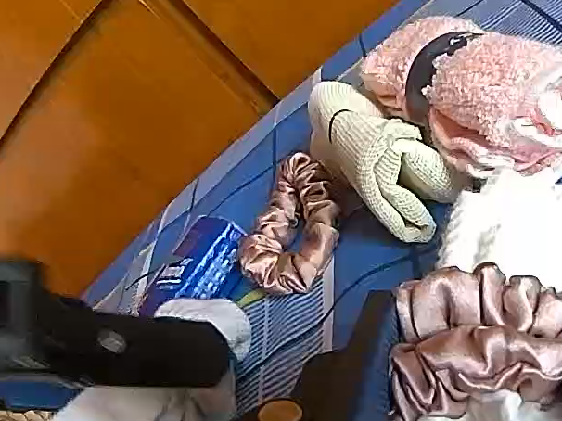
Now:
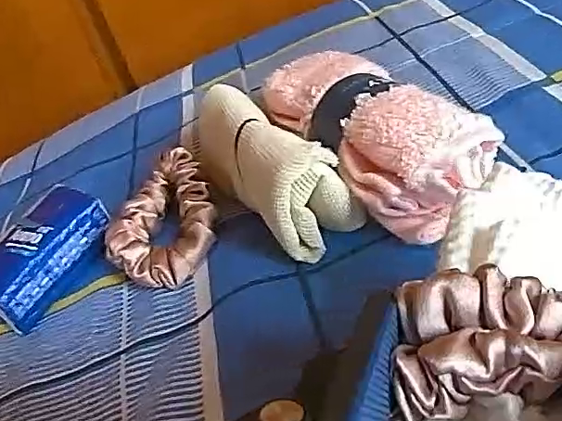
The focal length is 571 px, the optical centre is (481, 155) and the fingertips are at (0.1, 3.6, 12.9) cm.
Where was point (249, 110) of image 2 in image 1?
[340, 102]
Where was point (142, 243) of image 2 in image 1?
[271, 254]
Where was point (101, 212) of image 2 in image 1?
[237, 233]
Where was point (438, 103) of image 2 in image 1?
[514, 46]
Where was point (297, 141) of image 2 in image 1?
[377, 123]
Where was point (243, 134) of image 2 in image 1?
[332, 128]
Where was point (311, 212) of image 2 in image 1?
[407, 191]
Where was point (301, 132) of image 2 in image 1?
[398, 109]
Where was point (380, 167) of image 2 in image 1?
[466, 128]
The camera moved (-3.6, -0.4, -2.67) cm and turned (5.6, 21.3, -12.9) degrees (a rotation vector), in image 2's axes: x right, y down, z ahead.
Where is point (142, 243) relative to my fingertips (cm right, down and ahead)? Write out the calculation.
Same point in image 1: (271, 254)
Lens distortion: too large to triangulate
Estimated depth ~ 20.3 cm
Right of the camera ~ -14.0 cm
Down from the camera ~ 3.6 cm
Offset = (right, down, depth) - fingertips = (-14.0, 3.6, 20.3) - (0.1, 3.6, 12.9) = (-14.1, 0.0, 7.4) cm
Would the fingertips close on that exact spot? no
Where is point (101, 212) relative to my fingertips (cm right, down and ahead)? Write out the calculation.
Same point in image 1: (237, 233)
Lens distortion: too large to triangulate
Estimated depth ~ 22.2 cm
Right of the camera ~ -17.7 cm
Down from the camera ~ 2.6 cm
Offset = (right, down, depth) - fingertips = (-17.7, 2.6, 22.2) - (0.1, 3.6, 12.9) = (-17.8, -1.0, 9.3) cm
Would the fingertips close on that exact spot? no
